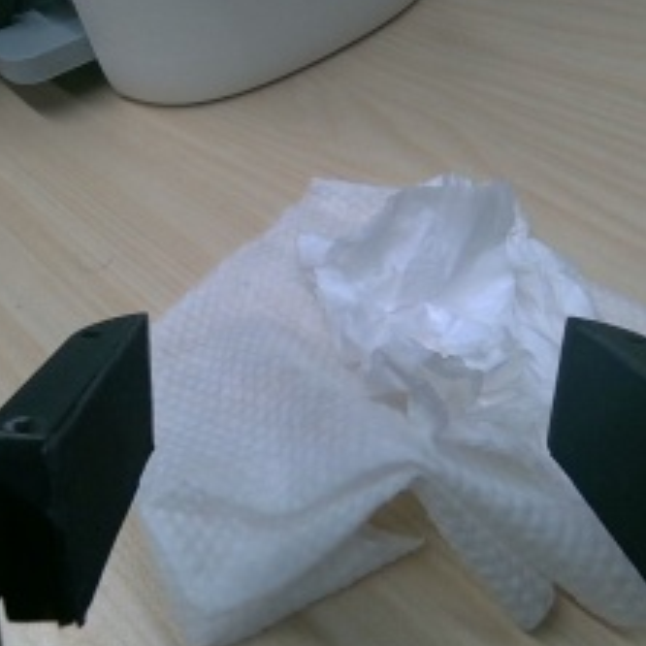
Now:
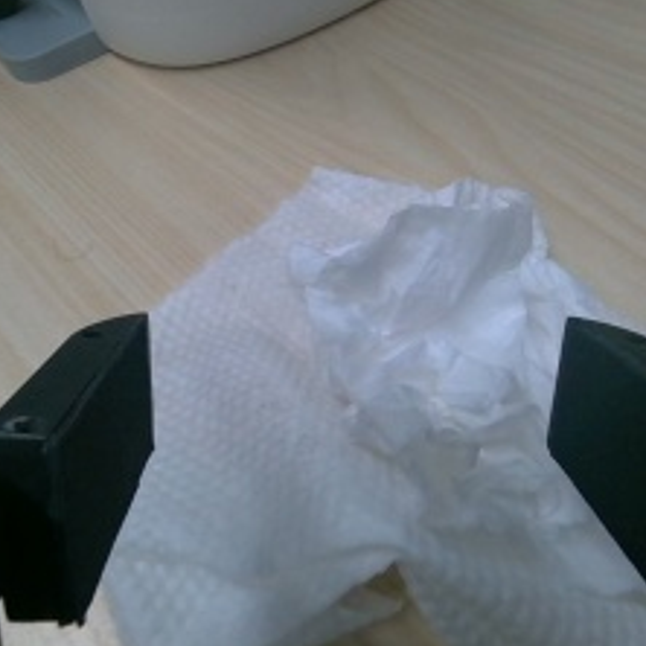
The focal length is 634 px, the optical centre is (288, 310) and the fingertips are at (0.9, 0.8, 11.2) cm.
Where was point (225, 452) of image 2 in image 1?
[251, 414]
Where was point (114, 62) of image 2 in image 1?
[122, 103]
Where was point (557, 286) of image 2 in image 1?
[540, 259]
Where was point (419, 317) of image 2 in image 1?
[419, 292]
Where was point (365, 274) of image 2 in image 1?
[367, 255]
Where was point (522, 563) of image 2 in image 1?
[529, 479]
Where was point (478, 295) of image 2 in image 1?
[470, 272]
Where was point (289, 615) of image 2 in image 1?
[323, 539]
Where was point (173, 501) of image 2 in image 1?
[207, 458]
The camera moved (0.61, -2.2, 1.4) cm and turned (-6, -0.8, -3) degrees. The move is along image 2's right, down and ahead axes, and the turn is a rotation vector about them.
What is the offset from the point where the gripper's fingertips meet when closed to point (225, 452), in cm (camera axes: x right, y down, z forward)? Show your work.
Same point in image 1: (251, 414)
Lens distortion: small
Without the rotation = (251, 414) rotated by (6, 0.8, 3) degrees = (257, 345)
Disparity in y = 345 − 452 = -107 px
Pixels from centre = 345 − 310 = 35 px
Depth = (focal length × move down − pixels from centre × move ahead) ÷ disparity = (634 × (-2.2) − 35 × 1.4) ÷ (-107) = (-1394.8 − 49) ÷ (-107) = -1443.8 ÷ (-107) = 13.5 cm
Right of the camera = (x − centre x) × depth ÷ focal length = (225 − 288) × 13.5 ÷ 634 = -1.3 cm
Down from the camera = (y − centre y) × depth ÷ focal length = (452 − 310) × 13.5 ÷ 634 = 3.0 cm
Offset = (right, down, depth) − fingertips = (-1.3, 3.0, 13.5) − (0.9, 0.8, 11.2) = (-2.2, 2.2, 2.3) cm
Between the fingers? no
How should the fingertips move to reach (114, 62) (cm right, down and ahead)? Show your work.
Same point in image 1: (122, 103)
Lens distortion: small
Without the rotation = (122, 103) rotated by (6, 0.8, 3) degrees = (138, 19)
Disparity in y = 19 − 62 = -43 px
Pixels from centre = 19 − 310 = -291 px
Depth = (focal length × move down − pixels from centre × move ahead) ÷ disparity = (634 × (-2.2) − (-291) × 1.4) ÷ (-43) = (-1394.8 − (-407.4)) ÷ (-43) = -987.4 ÷ (-43) = 23.0 cm
Right of the camera = (x − centre x) × depth ÷ focal length = (114 − 288) × 23.0 ÷ 634 = -6.3 cm
Down from the camera = (y − centre y) × depth ÷ focal length = (62 − 310) × 23.0 ÷ 634 = -9.0 cm
Offset = (right, down, depth) − fingertips = (-6.3, -9.0, 23.0) − (0.9, 0.8, 11.2) = (-7.2, -9.8, 11.8) cm
Between the fingers? no
